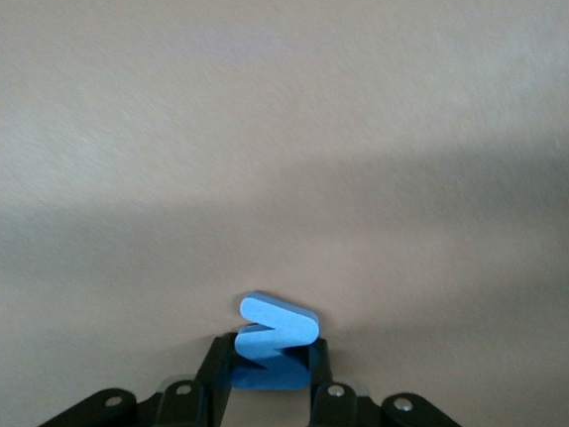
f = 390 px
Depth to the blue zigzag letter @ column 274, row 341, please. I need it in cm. approx. 14.9 centimeters
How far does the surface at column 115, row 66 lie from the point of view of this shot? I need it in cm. approx. 14.8 centimeters
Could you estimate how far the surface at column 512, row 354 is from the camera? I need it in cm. approx. 15.4 centimeters
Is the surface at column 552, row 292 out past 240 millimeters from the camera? no
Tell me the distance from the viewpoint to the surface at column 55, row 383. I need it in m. approx. 0.163 meters
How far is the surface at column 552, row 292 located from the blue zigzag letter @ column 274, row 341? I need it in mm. approx. 114 millimeters
